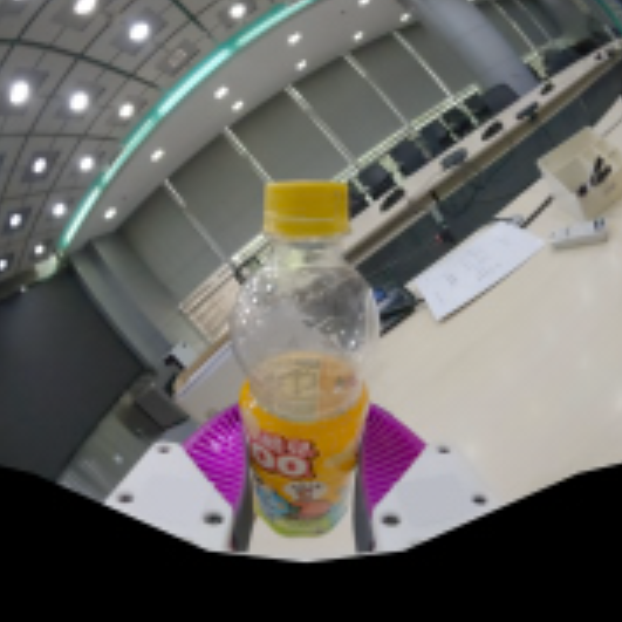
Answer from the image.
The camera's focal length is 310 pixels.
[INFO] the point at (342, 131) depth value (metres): 4.7
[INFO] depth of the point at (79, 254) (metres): 3.6
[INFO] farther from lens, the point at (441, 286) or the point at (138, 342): point at (138, 342)
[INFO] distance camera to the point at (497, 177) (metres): 1.5
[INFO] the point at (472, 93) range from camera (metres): 4.5
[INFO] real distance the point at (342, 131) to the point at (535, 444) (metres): 5.5
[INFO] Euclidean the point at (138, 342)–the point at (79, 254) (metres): 1.7
